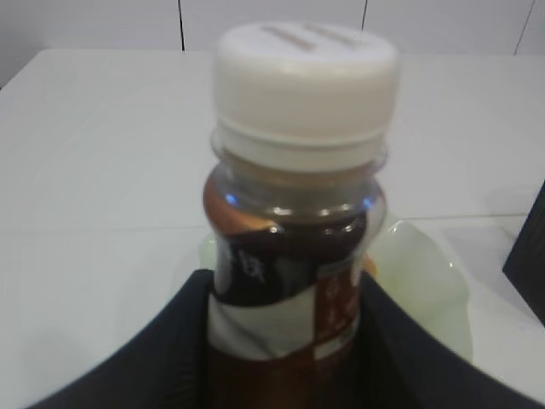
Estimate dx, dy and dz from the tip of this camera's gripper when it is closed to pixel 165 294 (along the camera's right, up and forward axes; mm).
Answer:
(-100, -63, 261)

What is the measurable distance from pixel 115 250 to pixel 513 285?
1.297ft

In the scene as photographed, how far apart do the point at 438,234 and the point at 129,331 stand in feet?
1.101

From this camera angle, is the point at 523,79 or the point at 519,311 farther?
the point at 523,79

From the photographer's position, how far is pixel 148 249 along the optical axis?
1.408 feet

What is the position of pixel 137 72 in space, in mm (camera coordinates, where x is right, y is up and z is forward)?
(-269, 235, 837)

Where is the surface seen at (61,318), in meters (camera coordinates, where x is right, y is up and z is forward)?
(-0.178, -0.107, 0.356)

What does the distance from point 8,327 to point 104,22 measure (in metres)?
0.706

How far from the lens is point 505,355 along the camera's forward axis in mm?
347

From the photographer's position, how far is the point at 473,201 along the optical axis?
52.9 centimetres

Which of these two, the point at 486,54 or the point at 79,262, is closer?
the point at 79,262

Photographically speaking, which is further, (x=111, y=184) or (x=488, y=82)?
(x=488, y=82)

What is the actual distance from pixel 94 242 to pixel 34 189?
0.433ft

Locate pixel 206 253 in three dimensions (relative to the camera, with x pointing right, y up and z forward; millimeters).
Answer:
(-56, -53, 354)

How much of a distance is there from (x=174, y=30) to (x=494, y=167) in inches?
26.55

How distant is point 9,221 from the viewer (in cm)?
45.4

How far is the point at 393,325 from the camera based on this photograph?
88 mm

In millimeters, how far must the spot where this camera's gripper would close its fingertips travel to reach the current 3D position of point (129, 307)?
287

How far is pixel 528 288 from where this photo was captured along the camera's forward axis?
0.392 m

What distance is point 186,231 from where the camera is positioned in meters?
0.454

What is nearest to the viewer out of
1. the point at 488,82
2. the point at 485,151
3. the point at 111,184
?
the point at 111,184

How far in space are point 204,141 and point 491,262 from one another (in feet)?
1.326

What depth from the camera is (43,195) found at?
49.3 cm

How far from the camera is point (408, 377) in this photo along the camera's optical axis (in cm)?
7.0

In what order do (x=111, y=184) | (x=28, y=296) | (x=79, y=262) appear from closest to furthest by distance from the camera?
(x=28, y=296) → (x=79, y=262) → (x=111, y=184)

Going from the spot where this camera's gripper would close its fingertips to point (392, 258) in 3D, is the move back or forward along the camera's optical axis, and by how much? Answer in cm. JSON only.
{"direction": "forward", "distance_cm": 26.9}

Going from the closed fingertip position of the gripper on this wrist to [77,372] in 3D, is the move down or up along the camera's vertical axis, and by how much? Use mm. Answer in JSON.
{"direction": "down", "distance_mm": 105}
